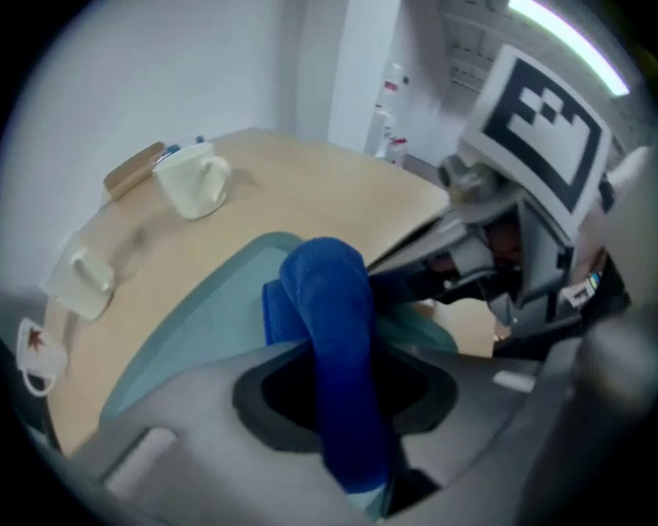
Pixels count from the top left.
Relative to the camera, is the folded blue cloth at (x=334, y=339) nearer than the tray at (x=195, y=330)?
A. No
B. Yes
B. Yes
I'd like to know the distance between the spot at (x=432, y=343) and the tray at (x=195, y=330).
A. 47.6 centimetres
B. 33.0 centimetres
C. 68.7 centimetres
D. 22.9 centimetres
D. 22.9 centimetres
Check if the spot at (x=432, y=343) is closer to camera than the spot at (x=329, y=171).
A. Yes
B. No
A. Yes
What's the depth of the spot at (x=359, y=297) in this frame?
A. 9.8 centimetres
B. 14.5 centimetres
A. 9.8 centimetres
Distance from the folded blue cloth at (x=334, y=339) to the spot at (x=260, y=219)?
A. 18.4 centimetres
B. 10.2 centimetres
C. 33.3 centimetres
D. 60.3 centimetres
A. 18.4 centimetres
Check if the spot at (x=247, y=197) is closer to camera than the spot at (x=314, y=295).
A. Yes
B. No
B. No
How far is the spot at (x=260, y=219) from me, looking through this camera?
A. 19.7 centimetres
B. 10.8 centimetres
A. 19.7 centimetres
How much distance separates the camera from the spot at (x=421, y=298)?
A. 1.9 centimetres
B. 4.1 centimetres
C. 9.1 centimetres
C. 9.1 centimetres
